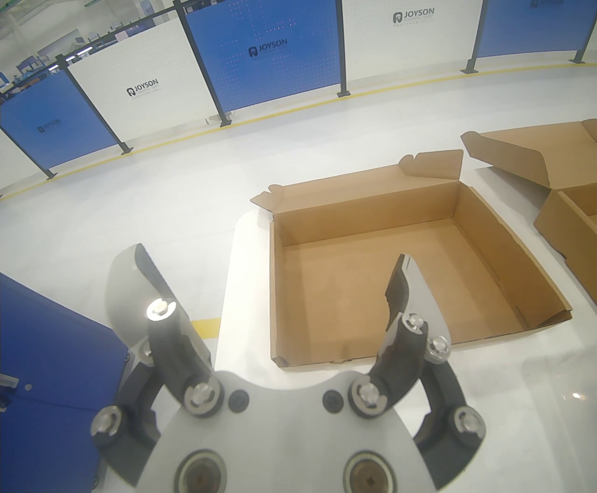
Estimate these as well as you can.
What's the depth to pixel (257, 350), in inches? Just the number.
12.0
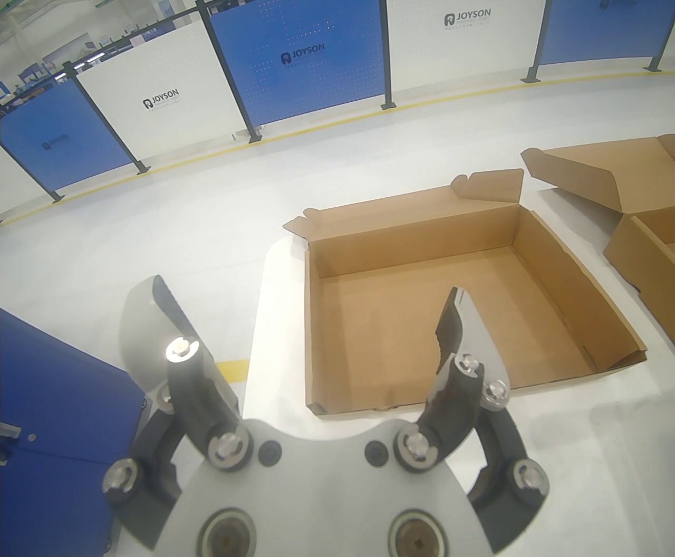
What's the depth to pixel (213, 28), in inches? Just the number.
81.8
